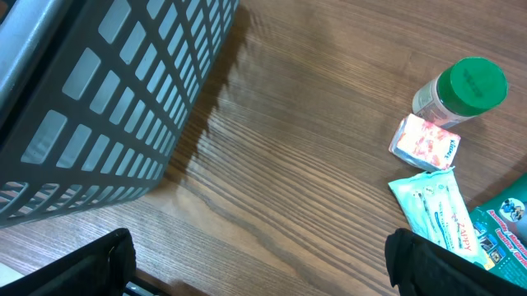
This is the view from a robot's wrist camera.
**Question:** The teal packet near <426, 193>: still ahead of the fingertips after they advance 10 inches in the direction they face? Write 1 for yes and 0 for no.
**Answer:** 0

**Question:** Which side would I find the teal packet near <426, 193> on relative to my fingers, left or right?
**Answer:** right

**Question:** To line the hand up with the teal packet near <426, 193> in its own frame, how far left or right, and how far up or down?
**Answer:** right by 8.0 inches / down by 4.8 inches

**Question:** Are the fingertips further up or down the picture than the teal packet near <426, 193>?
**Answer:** down

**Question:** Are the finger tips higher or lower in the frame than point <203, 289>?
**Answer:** higher

